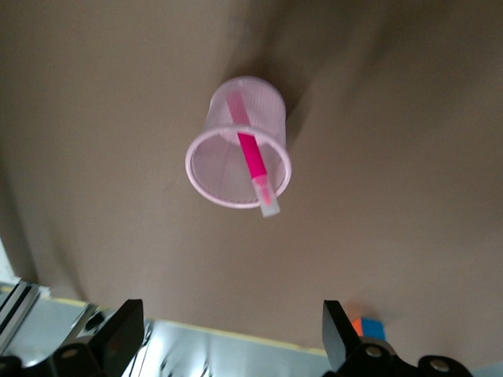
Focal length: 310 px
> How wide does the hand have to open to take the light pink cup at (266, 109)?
about 6.9 centimeters
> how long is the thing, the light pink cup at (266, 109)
about 12.0 centimeters
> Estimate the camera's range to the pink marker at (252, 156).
about 26.4 centimeters
